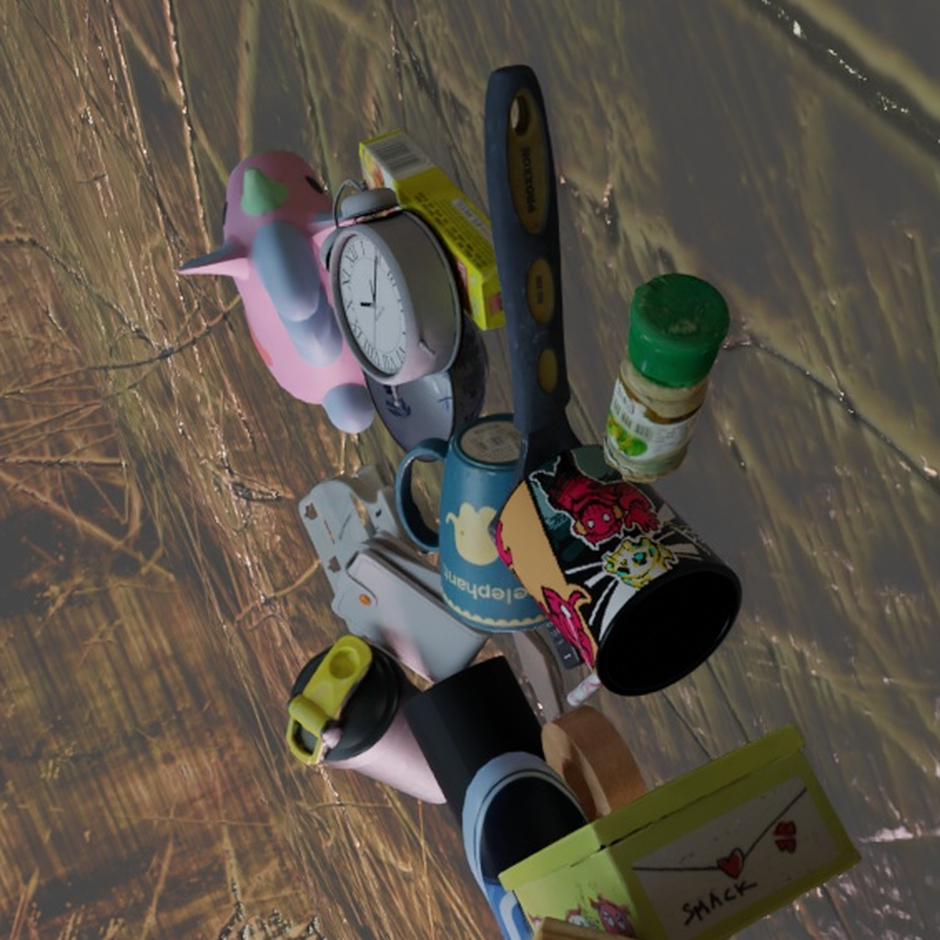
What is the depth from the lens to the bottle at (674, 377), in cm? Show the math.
Edges: (687, 273), (645, 483)
Real size across the view: about 9.5 cm
Size in the image = sqrt((687 - 645)^2 + (483 - 273)^2) = 214 px
Focal length: about 1530 px
Depth = focal length * real size / size in the image = 1530 * 9.5 / 214 = 67.9 cm
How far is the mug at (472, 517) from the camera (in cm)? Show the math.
Edges: (481, 416), (510, 633)
Real size across the view: about 12.5 cm
Size in the image = sqrt((510 - 481)^2 + (633 - 416)^2) = 219 px
Depth = focal length * real size / size in the image = 1530 * 12.5 / 219 = 87.3 cm
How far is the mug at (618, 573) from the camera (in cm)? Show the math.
Edges: (520, 480), (703, 663)
Real size across the view: about 13.0 cm
Size in the image = sqrt((703 - 520)^2 + (663 - 480)^2) = 259 px
Depth = focal length * real size / size in the image = 1530 * 13.0 / 259 = 76.8 cm
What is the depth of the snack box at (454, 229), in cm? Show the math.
Edges: (363, 141), (504, 323)
Real size across the view: about 13.0 cm
Size in the image = sqrt((504 - 363)^2 + (323 - 141)^2) = 230 px
Depth = focal length * real size / size in the image = 1530 * 13.0 / 230 = 86.5 cm
